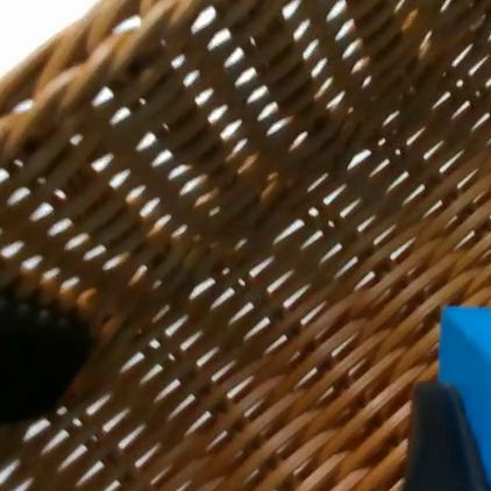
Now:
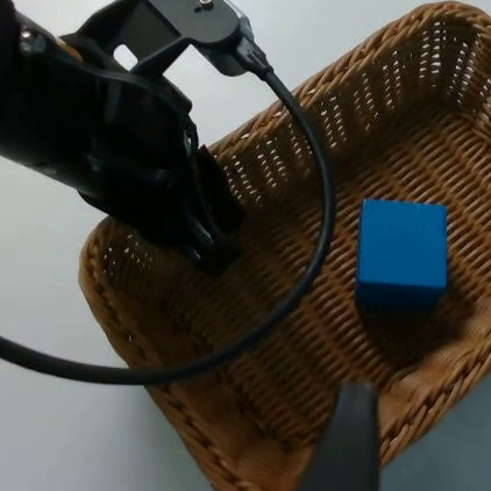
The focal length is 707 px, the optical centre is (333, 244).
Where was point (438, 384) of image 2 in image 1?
out of view
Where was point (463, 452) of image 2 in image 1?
out of view
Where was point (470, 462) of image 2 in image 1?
out of view
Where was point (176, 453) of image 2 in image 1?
out of view
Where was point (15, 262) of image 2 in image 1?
out of view
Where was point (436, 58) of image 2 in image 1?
out of view
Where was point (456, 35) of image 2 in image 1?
out of view
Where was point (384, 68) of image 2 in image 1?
out of view
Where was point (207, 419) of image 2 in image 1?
out of view
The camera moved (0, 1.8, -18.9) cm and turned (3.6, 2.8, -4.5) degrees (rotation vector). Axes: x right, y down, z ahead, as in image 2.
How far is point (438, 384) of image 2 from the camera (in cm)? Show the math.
In image 1: out of view, so can't triangulate
Estimated depth ≈ 37.2 cm
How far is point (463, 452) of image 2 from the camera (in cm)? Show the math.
In image 1: out of view, so can't triangulate
Estimated depth ≈ 42.8 cm
